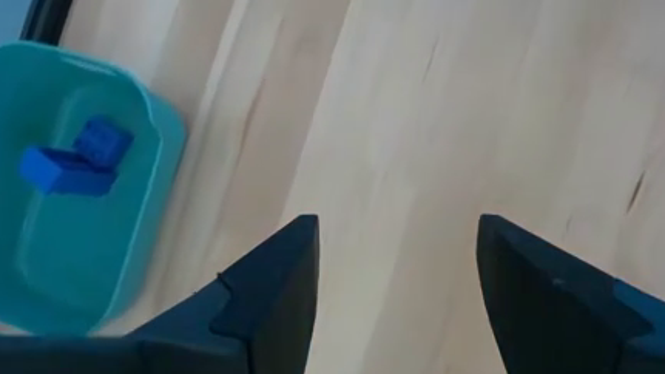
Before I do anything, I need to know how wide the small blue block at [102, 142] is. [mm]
36 mm
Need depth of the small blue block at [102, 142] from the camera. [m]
0.388 m
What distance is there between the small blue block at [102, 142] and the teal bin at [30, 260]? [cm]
11.7 cm
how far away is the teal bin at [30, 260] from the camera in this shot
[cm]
40.3 cm
